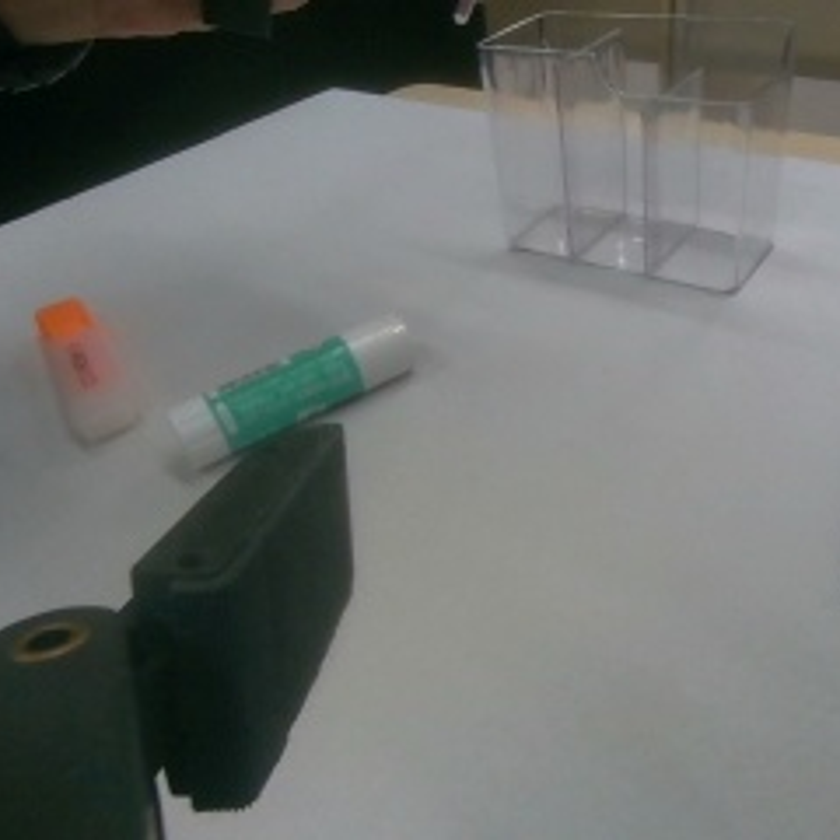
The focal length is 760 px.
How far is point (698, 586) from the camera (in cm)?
22.7
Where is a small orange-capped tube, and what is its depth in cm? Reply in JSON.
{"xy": [92, 383], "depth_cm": 32.1}
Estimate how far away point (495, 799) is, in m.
0.185
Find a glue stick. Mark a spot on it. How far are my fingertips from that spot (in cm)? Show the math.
Where the fingertips would meet: pixel (590, 479), depth ≈ 11.2 cm
Glue stick: pixel (334, 372), depth ≈ 29.7 cm
Ahead = object depth − fingertip depth = 29.7 − 11.2 = 18.5 cm
Right of the fingertips ≈ -8.5 cm
Down from the fingertips ≈ -2.8 cm
Straight-line distance = √(ahead² + right² + down²) = √(18.5² + (-8.5)² + (-2.8)²) = 20.6 cm
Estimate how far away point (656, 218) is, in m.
0.341
